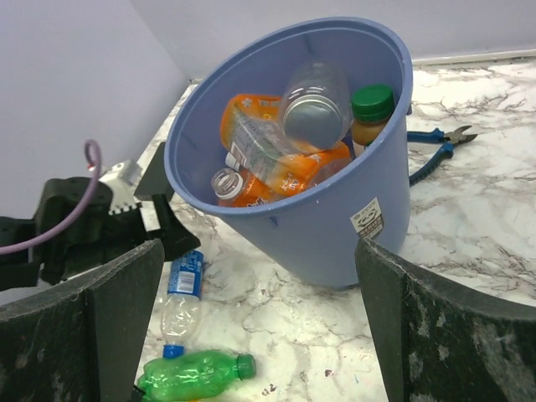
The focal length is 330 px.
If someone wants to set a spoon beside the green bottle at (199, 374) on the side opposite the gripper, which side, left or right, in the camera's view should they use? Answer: left
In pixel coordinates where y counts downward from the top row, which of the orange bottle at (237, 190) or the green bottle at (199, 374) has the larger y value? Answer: the green bottle
